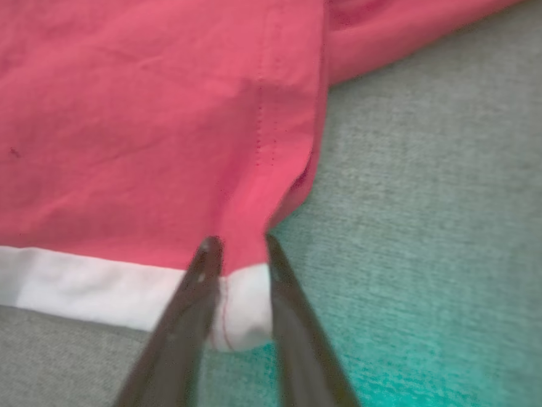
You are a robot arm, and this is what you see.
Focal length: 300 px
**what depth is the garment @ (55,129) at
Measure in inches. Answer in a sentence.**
From the viewpoint of this photo, the garment @ (55,129) is 3.8 inches away.

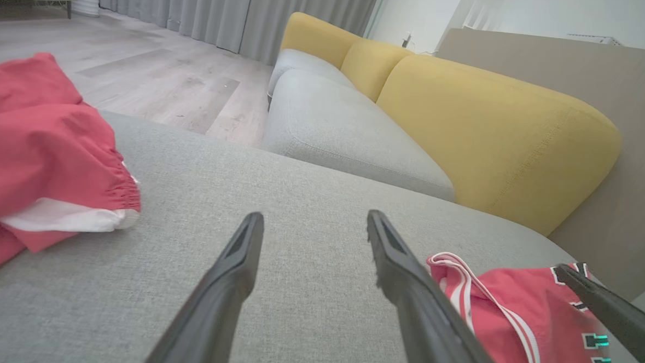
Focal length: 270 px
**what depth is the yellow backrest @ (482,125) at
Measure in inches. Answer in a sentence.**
From the viewpoint of this photo, the yellow backrest @ (482,125) is 34.0 inches away.

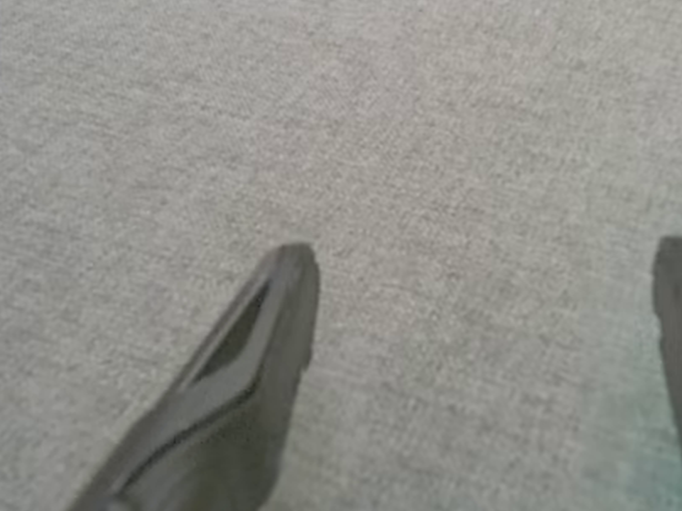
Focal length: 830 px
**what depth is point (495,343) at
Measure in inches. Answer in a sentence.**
From the viewpoint of this photo, point (495,343) is 4.5 inches away.

